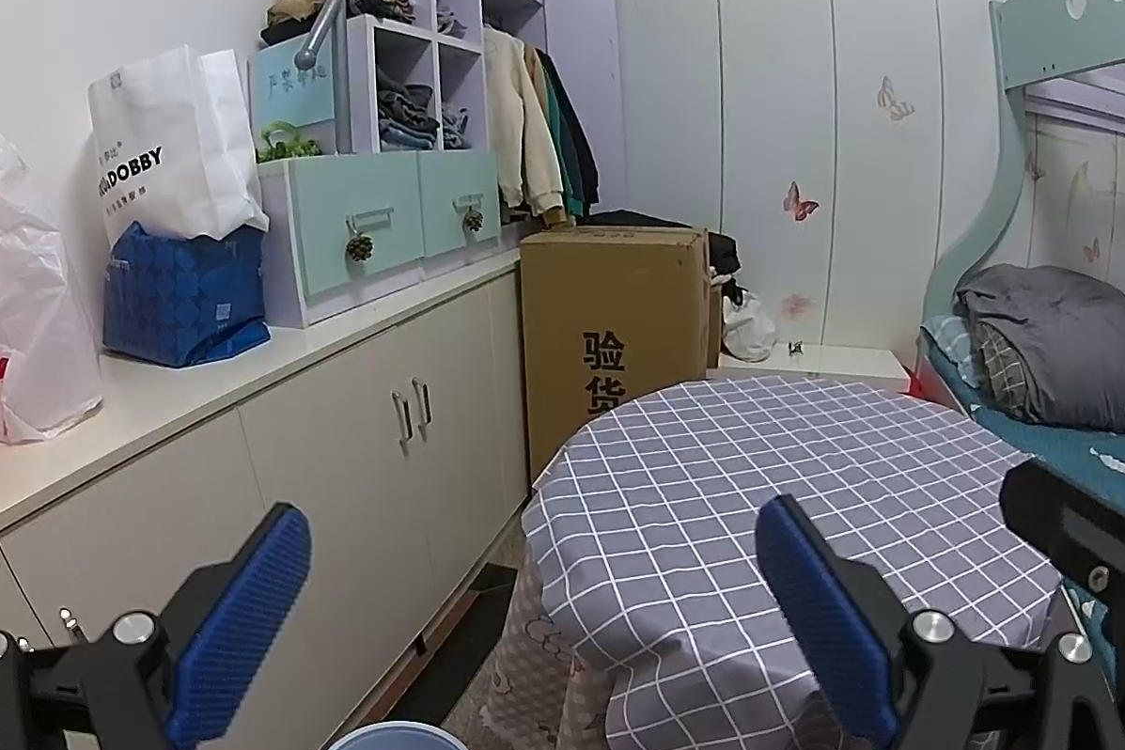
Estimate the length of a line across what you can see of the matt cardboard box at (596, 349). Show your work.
Actual size ~ 46.4 cm
Edges: (524, 353), (707, 344)
Size in pixels = sqrt((707 - 524)**2 + (353 - 344)**2) = 183 px
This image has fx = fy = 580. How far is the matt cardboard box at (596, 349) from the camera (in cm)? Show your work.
Distance = focal length * actual size / size in pixels = 580 * 46.4 / 183 = 147.1 cm
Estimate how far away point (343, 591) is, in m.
0.901
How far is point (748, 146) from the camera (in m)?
1.765
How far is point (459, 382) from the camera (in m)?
1.244
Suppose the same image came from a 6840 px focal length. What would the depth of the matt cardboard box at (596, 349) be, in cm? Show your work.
Distance = focal length * actual size / size in pixels = 6840 * 46.4 / 183 = 1734.3 cm
